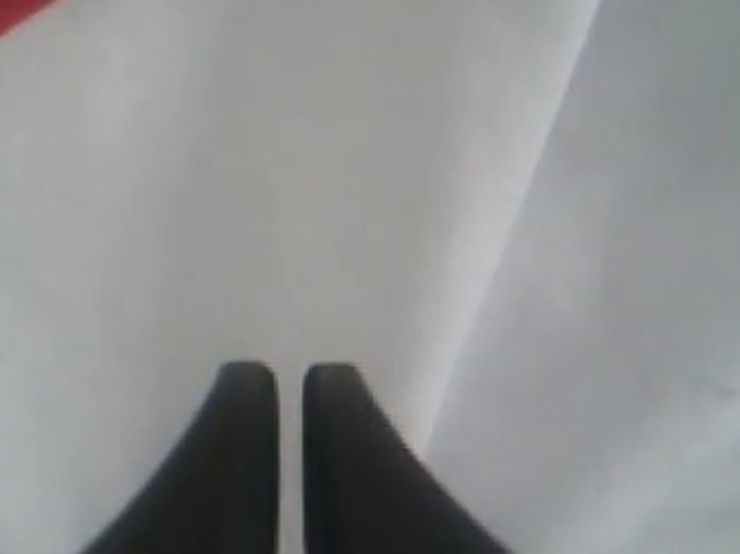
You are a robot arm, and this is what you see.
Question: camera distance: point column 559, row 384 less than point column 5, row 50? Reply YES or NO.
Answer: NO

Question: camera distance: point column 14, row 132 less than point column 661, row 477? Reply YES or NO.
Answer: YES

Question: Report the depth value at point column 91, row 274.
Answer: 18.3 centimeters

